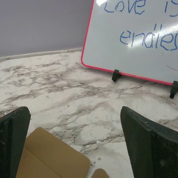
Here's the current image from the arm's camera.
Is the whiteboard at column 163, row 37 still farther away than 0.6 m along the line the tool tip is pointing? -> No.
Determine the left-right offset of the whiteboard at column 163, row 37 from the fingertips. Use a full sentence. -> Centering the tool tip on the whiteboard at column 163, row 37 calls for a sideways translation of 212 mm right.
